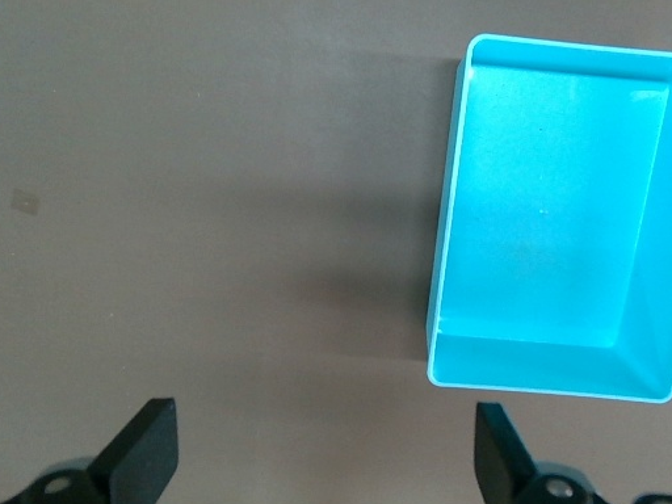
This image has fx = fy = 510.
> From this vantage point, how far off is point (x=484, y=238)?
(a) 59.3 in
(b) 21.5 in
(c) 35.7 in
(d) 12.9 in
(b)
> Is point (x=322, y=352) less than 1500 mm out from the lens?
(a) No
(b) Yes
(b)
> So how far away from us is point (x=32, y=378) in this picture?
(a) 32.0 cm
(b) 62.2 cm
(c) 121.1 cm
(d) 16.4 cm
(b)
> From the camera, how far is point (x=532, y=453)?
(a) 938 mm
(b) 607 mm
(b)
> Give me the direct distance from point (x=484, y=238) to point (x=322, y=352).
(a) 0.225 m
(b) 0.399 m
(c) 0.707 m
(a)
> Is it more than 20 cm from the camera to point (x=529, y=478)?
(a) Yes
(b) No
(b)
